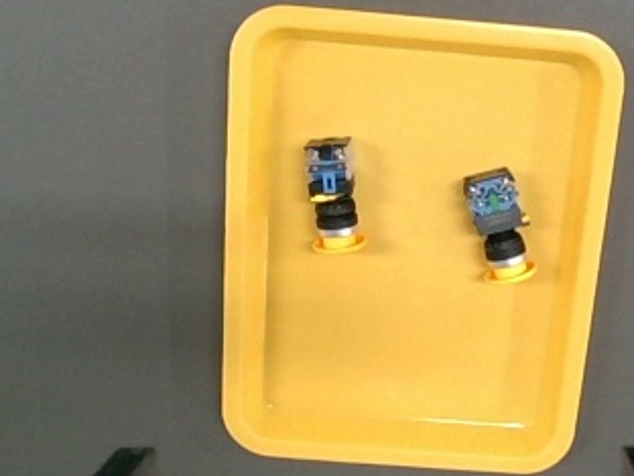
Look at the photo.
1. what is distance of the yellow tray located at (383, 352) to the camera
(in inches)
Approximately 23.8 in
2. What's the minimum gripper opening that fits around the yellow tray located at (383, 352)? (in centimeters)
Approximately 26.2 cm
